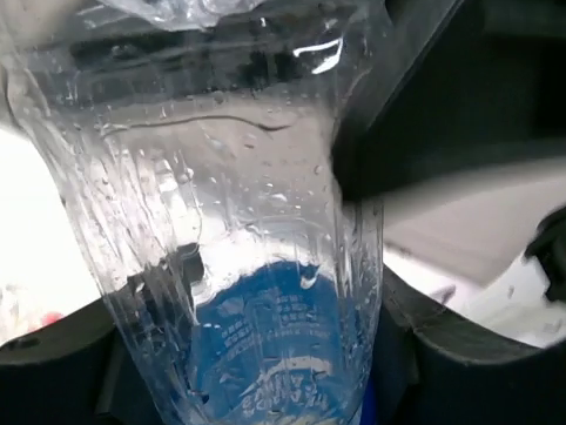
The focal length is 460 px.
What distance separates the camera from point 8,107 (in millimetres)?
784

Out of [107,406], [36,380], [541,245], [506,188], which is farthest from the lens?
[506,188]

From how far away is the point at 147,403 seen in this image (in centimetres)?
9.8

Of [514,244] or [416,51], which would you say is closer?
[416,51]

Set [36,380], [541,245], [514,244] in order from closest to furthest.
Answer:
1. [36,380]
2. [541,245]
3. [514,244]

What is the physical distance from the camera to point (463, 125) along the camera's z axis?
7.4cm

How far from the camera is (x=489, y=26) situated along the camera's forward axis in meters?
0.071

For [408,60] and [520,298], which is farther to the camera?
[520,298]

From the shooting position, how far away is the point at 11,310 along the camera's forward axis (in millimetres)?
568

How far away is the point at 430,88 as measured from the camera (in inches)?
2.61

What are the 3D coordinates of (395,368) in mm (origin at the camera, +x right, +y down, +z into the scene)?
(23, 31, 93)

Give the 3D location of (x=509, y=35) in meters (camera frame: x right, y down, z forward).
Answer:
(0.038, -0.030, 0.076)

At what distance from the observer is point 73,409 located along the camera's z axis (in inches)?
2.64

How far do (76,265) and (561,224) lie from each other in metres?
0.584

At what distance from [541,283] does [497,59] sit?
40.0 centimetres

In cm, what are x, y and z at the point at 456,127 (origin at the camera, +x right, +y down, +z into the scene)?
(2.8, -1.4, 7.3)

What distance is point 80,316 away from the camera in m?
0.091

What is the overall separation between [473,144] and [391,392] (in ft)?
0.175

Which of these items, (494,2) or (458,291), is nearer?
(494,2)

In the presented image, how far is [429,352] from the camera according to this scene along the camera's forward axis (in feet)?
0.225
